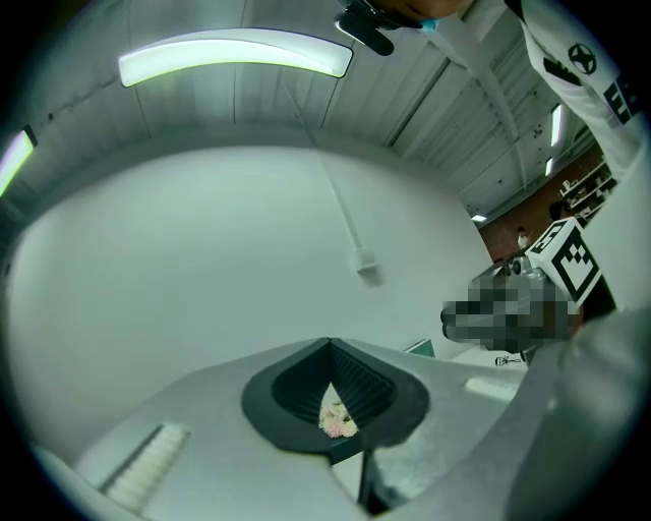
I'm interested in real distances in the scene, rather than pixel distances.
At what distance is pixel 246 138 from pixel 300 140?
356 millimetres

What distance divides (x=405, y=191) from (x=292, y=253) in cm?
101.4

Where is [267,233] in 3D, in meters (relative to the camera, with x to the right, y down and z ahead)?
(-0.228, -0.109, 0.557)

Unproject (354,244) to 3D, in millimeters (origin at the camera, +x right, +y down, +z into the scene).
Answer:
(121, -77, 669)

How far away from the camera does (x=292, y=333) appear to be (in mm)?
455

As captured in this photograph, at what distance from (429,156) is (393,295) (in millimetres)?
2082

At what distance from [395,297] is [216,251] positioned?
2.400 ft

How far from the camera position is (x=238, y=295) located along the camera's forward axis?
0.44 meters

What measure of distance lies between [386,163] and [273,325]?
4.712 ft

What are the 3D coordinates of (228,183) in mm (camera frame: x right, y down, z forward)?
(-449, -358, 586)

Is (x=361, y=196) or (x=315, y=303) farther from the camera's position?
(x=361, y=196)

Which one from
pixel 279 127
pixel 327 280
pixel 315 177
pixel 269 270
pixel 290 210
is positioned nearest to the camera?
pixel 269 270

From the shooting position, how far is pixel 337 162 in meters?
0.90

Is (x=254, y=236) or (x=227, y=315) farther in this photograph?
(x=254, y=236)

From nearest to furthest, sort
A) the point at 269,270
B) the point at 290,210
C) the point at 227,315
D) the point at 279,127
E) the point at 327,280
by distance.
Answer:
the point at 227,315, the point at 269,270, the point at 327,280, the point at 290,210, the point at 279,127

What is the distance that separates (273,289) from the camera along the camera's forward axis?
0.49 meters

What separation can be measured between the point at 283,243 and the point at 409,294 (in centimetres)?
60.7

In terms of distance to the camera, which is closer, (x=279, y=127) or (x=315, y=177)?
(x=315, y=177)

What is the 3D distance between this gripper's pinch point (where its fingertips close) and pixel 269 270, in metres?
0.45

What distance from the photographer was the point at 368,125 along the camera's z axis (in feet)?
3.65

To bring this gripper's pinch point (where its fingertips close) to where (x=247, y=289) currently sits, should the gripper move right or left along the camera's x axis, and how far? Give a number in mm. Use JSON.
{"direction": "left", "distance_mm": 264}

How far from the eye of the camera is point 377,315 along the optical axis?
0.57m

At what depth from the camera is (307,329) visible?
1.555ft

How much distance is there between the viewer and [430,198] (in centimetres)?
118.9

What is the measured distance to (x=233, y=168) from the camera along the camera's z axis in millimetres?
628

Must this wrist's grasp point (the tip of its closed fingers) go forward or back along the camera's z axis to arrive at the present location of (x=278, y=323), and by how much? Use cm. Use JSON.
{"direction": "forward", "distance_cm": 34.3}

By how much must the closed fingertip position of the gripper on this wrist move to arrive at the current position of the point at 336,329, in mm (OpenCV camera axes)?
(23, 178, 394)
